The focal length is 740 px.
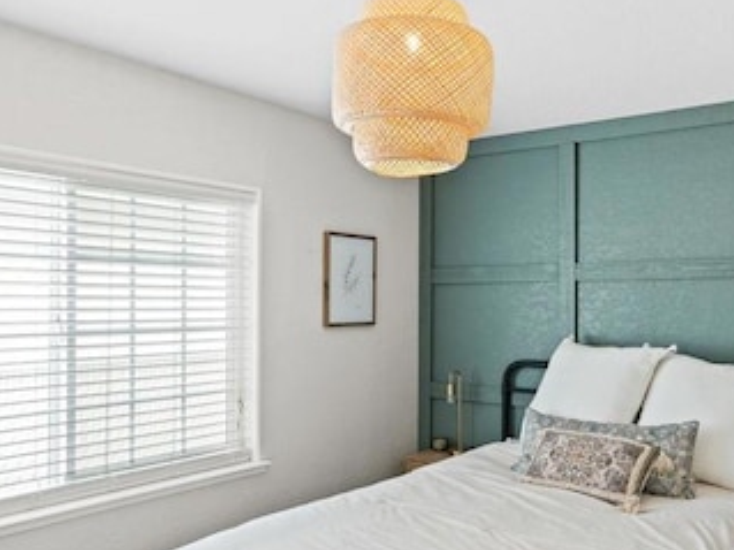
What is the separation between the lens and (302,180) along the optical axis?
12.6 ft

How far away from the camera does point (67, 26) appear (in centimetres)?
280

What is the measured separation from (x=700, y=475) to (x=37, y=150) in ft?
9.27

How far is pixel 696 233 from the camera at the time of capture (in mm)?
3481

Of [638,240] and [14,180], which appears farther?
[638,240]

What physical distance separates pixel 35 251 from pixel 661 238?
2.78 metres

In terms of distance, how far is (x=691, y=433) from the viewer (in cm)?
281

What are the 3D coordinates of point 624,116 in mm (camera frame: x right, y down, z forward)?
(1316, -801, 3702)

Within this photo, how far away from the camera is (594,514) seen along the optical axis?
2.48 meters

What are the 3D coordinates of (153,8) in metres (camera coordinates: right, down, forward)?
(-0.70, -0.88, 2.60)

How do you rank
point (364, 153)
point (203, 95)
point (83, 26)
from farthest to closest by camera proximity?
point (203, 95)
point (83, 26)
point (364, 153)

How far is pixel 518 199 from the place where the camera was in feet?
13.5

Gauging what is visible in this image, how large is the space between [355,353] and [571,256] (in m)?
1.29

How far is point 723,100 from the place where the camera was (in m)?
3.37

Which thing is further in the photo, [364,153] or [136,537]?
[136,537]

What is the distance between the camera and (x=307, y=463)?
3777 mm

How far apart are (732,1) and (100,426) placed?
2776 mm

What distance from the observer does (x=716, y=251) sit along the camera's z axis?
3.41 metres

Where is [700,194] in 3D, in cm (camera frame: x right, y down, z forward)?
(162, -39, 347)

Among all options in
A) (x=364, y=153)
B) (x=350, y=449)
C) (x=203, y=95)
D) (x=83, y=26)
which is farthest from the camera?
(x=350, y=449)

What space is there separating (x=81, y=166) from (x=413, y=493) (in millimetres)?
1774

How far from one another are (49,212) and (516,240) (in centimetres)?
235

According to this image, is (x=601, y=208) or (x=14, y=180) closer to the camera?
(x=14, y=180)
